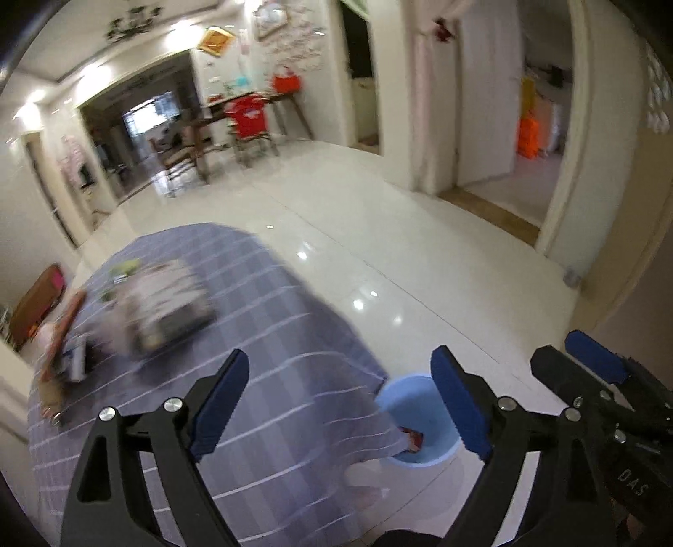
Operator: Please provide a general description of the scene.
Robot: The photograph shows an indoor living space with pale walls, glossy flooring and several doorways, viewed through a wide-angle camera. A table draped in a checked cloth stands on the left with assorted objects on it, while further furniture is visible in the background. Dark mechanical gripper parts with blue pads occupy the lower edge of the view.
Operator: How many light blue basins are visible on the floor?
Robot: There is one light blue basin on the floor.
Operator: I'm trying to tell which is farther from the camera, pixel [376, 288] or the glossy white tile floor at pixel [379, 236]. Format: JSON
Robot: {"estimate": "glossy white tile floor at pixel [379, 236]"}
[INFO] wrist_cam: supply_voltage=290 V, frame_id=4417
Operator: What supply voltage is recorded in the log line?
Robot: 290 V
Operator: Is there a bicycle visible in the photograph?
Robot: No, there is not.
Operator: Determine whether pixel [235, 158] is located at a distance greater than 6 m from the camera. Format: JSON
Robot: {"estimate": false}
